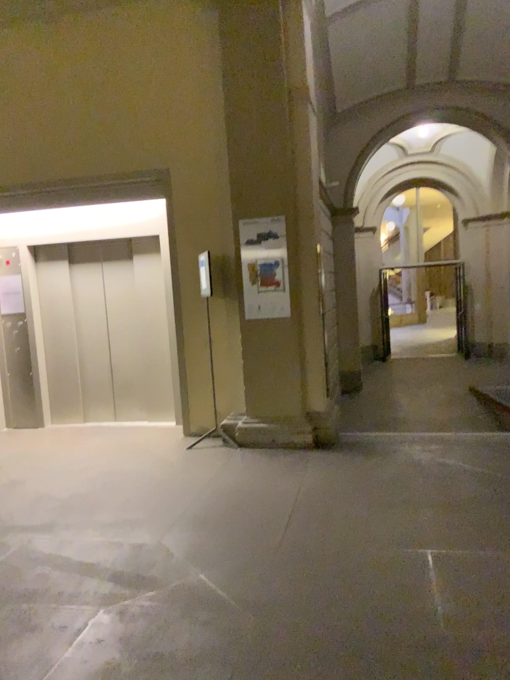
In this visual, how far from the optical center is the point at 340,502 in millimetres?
3654

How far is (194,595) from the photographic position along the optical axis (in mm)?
2654

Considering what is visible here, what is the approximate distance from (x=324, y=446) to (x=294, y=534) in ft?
5.66

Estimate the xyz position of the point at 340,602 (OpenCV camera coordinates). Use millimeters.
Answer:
(383, 1204, 2510)

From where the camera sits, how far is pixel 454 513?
133 inches

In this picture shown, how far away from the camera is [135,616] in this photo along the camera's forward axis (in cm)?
251

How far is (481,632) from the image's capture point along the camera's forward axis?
7.40 feet

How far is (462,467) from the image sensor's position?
4113mm

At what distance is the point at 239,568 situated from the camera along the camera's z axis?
2869mm

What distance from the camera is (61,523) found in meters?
3.58

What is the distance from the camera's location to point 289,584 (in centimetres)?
269

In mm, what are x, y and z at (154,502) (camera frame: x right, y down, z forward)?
(-682, 1158, 3852)

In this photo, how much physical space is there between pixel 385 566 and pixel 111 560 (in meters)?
1.45

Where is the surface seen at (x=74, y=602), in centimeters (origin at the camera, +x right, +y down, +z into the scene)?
(-85, 127, 266)
